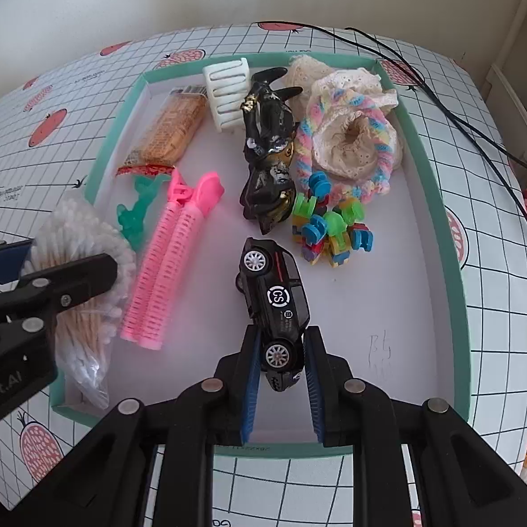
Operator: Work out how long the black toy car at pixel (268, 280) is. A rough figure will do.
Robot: Around 7 cm long.
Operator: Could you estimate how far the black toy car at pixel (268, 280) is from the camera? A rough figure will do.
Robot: Roughly 12 cm from the viewpoint.
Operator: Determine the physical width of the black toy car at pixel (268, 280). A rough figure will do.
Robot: 3 cm
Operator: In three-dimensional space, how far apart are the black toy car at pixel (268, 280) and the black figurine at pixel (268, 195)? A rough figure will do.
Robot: About 5 cm.
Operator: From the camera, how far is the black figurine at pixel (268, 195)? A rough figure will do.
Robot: Its depth is about 14 cm.
